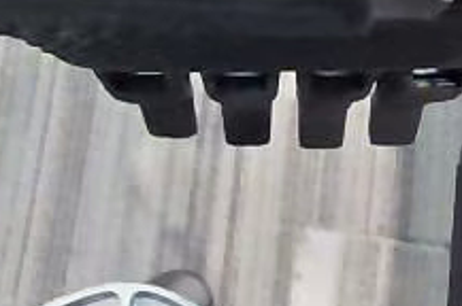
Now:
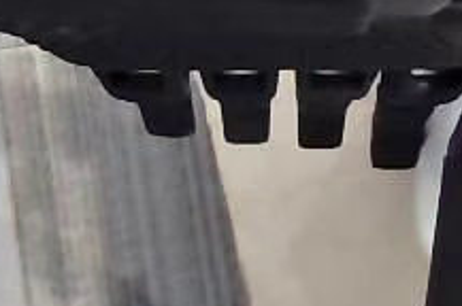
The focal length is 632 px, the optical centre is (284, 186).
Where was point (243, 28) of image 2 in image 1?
on the gripper
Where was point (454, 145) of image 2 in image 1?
on the gripper
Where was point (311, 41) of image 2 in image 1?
on the gripper
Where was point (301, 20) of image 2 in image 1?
on the gripper
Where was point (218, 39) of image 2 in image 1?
on the gripper
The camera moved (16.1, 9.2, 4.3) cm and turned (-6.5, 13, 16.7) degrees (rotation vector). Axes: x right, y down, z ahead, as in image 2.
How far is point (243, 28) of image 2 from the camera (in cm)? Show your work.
Same point in image 1: it moves with the camera, so can't triangulate
Depth by eye ≈ 7.2 cm
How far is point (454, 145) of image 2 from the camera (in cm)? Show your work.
Same point in image 1: it moves with the camera, so can't triangulate
Depth by eye ≈ 7.3 cm
